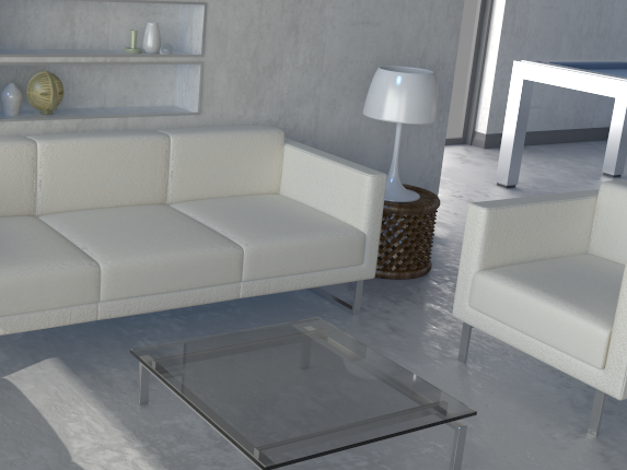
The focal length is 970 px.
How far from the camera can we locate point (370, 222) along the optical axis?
153 inches

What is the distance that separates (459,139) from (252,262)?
452cm

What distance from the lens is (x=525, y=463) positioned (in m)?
2.96

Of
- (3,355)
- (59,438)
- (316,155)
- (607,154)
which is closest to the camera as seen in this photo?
(59,438)

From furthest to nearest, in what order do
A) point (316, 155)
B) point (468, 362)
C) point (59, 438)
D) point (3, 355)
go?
point (316, 155) → point (468, 362) → point (3, 355) → point (59, 438)

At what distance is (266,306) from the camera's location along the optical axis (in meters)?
3.98

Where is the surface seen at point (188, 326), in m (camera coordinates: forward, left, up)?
(3.70, 0.48, -0.35)

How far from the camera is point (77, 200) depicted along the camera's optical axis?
3739mm

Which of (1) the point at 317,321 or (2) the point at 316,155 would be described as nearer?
(1) the point at 317,321

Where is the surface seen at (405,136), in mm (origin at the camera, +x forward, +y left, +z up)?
(4984, -465, 504)

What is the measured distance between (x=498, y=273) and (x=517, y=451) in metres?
0.69

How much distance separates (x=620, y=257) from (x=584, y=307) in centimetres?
62

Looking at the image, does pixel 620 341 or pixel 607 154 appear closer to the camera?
pixel 620 341

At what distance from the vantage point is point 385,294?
4.27 metres

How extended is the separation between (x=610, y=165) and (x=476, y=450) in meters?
4.55

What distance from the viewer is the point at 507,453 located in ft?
9.87

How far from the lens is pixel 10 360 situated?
3257 mm

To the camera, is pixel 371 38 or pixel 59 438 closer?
pixel 59 438

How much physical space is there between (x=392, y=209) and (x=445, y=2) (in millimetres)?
1205

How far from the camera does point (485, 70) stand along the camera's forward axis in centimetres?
764

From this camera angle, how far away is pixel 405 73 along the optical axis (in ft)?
14.1

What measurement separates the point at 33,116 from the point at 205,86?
2.52 feet

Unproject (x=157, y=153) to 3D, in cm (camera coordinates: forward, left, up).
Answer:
(389, 63, 33)
